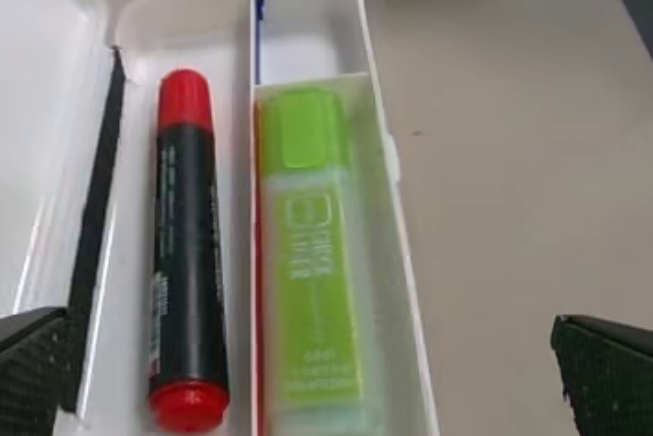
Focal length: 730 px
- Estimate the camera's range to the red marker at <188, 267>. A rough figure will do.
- 0.18 meters
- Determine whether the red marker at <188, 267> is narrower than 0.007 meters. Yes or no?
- No
